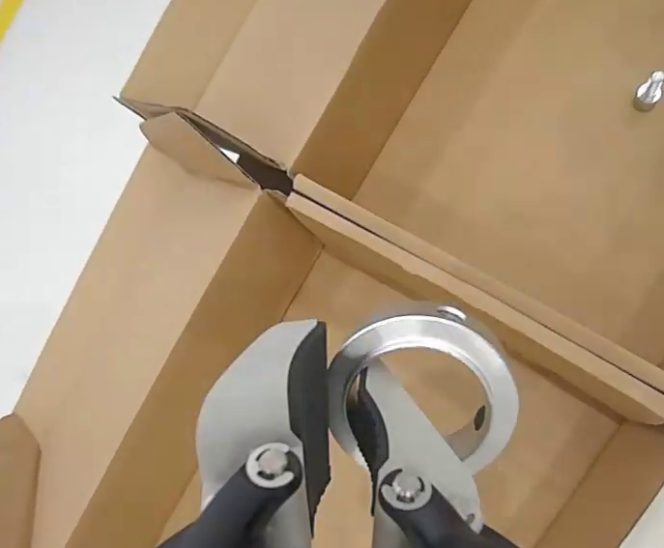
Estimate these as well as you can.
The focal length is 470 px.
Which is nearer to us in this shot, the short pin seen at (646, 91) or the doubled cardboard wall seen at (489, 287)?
Should be the doubled cardboard wall.

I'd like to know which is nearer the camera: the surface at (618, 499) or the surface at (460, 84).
That's the surface at (618, 499).

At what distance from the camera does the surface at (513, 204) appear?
I'd estimate 28.0cm.

